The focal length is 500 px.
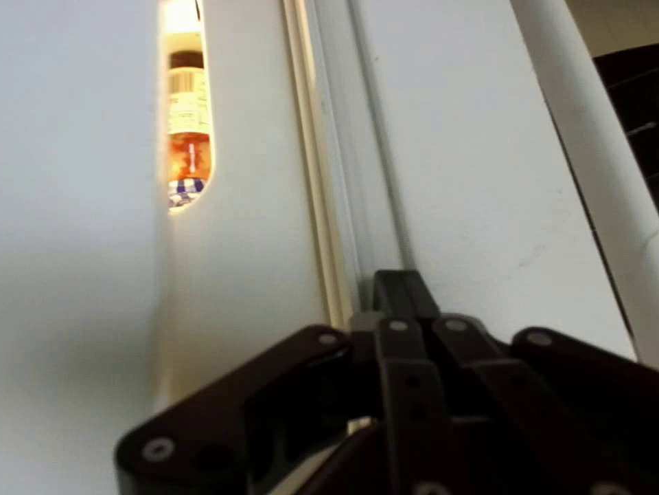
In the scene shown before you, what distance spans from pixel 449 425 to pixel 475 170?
12.9cm

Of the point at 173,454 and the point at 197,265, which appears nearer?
the point at 173,454

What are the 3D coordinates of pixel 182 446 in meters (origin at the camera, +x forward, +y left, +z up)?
(0.085, 0.025, -0.034)

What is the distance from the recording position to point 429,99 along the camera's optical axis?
0.205 meters

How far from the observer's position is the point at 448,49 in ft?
0.702

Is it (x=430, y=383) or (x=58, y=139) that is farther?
(x=58, y=139)

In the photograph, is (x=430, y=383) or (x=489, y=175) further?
(x=489, y=175)

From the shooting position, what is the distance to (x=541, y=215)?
0.191 metres

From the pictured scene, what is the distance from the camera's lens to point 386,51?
211 mm

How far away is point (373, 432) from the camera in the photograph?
9.3 cm

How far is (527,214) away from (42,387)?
0.179 meters

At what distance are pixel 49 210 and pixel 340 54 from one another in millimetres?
129

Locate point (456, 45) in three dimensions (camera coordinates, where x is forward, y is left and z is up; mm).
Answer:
(215, -53, 85)

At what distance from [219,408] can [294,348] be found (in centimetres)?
2.6

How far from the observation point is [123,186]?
0.615 feet

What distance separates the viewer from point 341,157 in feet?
0.637

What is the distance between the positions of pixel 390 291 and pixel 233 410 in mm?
70

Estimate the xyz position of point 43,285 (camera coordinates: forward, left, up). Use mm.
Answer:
(172, 101, -13)

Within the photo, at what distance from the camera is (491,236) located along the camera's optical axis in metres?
0.186

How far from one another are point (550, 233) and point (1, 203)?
0.203 metres

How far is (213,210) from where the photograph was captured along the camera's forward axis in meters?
0.189
